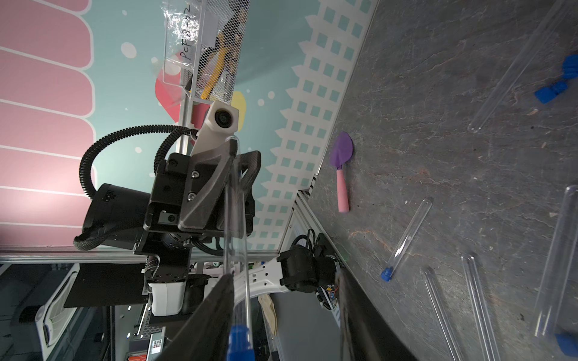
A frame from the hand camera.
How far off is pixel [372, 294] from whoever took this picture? ~16.2 in
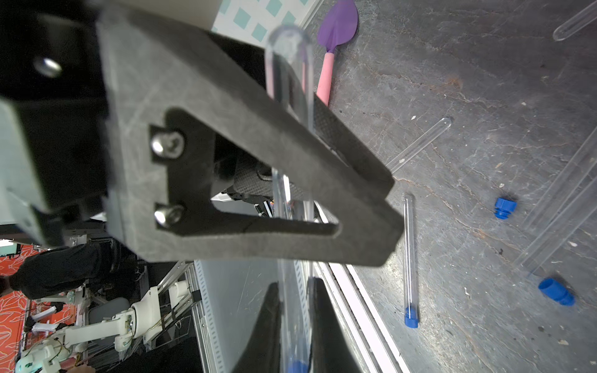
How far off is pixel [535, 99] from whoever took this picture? ~8.9 in
